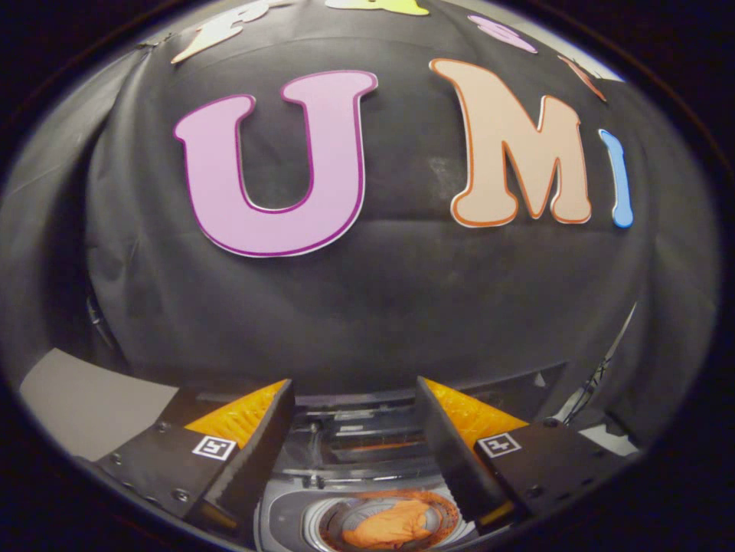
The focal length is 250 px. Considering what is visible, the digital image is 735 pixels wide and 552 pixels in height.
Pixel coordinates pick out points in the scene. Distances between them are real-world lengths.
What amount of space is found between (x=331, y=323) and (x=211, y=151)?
367 millimetres

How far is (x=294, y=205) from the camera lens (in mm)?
317

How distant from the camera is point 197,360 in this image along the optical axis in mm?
417

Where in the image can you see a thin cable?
(592, 383)

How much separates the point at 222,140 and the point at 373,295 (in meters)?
0.356

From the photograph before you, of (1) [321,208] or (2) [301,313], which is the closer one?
(1) [321,208]

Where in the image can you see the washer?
(282,514)

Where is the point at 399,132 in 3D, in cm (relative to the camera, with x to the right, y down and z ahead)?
(4.2, -21.4, 27.4)

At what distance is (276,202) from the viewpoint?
1.047 feet

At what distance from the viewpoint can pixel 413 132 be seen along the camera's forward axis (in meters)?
0.274

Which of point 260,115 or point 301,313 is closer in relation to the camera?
point 260,115

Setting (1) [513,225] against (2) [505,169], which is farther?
(1) [513,225]

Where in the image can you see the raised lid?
(362,441)

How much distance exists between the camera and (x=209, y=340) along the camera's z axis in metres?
0.402

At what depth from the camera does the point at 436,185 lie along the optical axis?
0.306 m

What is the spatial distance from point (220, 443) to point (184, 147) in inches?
17.14

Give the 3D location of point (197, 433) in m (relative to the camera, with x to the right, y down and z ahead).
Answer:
(-0.067, 0.070, 0.062)

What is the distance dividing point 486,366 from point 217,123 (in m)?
0.682

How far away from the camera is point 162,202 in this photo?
30.0cm

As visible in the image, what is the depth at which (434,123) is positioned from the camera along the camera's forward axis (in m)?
0.268
